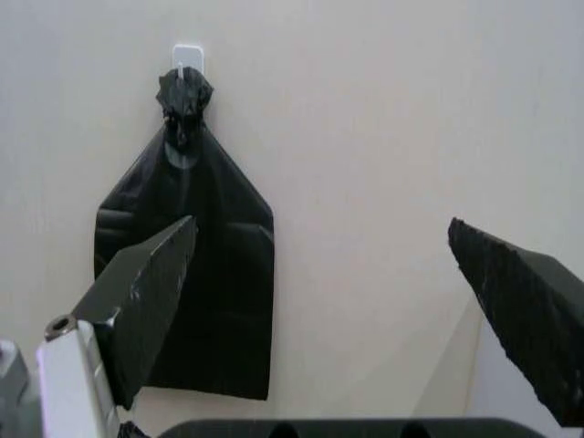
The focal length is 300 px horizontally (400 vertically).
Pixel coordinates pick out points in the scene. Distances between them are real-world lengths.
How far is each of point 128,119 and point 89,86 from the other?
0.240 feet

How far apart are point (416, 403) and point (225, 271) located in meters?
0.412

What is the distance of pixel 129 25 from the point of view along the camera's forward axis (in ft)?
1.558

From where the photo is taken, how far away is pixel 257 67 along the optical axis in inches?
18.93

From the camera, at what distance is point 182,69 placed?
1.494 ft

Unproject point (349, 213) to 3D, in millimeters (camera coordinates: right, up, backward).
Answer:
(107, 9, -515)

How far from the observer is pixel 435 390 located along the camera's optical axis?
1.846 feet

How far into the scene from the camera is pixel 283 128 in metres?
0.494

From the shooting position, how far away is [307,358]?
55.3 centimetres

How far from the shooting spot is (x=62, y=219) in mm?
522

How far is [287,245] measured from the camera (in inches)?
20.57

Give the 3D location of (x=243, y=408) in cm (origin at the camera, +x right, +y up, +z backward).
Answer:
(-8.7, -27.4, -57.4)

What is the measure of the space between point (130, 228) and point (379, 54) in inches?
18.33

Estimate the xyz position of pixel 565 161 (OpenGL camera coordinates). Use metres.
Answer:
(0.475, 0.075, -0.500)

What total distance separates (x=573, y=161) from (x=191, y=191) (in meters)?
0.649

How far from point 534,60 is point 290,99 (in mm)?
400

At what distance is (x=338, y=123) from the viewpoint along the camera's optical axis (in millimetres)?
493

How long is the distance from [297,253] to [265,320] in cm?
10.3
